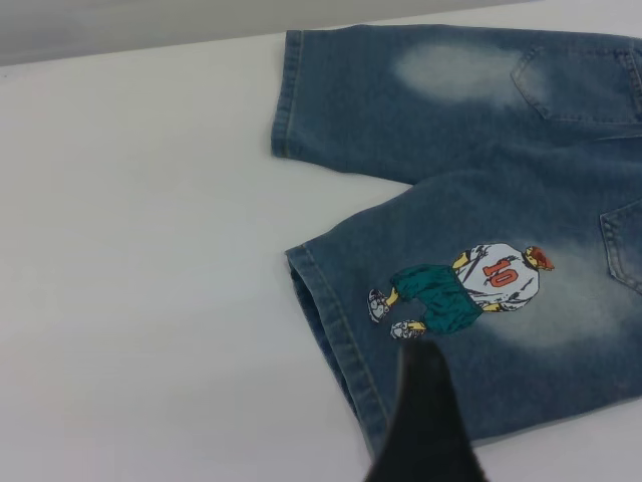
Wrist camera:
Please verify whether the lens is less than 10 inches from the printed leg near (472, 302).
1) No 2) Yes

1

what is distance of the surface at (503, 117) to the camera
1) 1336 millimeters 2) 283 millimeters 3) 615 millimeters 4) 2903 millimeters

3

